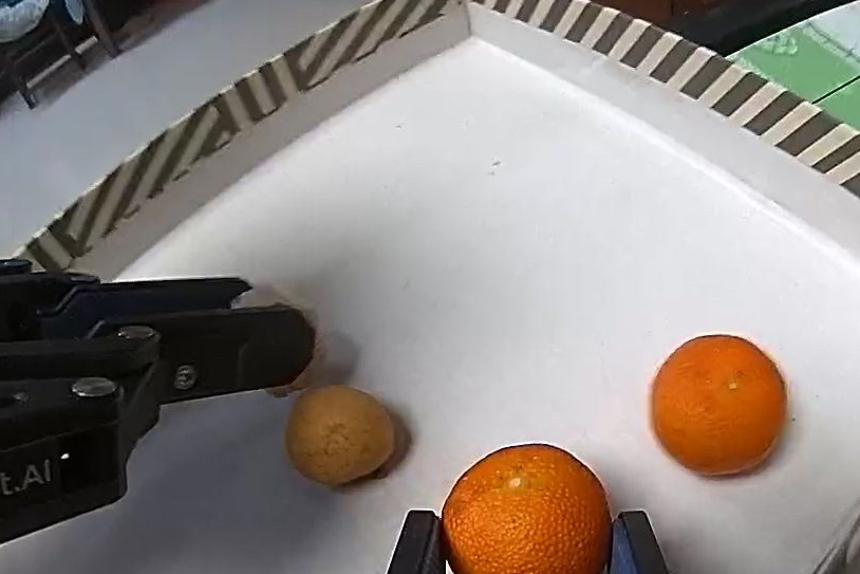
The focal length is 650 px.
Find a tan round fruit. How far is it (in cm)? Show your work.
Pixel: (341, 434)
Edge pixels: (285, 435), (395, 435)
Size in pixels = 395 - 285 = 110 px
Physical size ≈ 2.5 cm
Distance = focal length * physical size / size in pixels = 650 * 2.5 / 110 = 14.8 cm
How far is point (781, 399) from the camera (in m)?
0.129
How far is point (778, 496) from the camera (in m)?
0.136
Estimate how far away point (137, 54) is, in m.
2.573
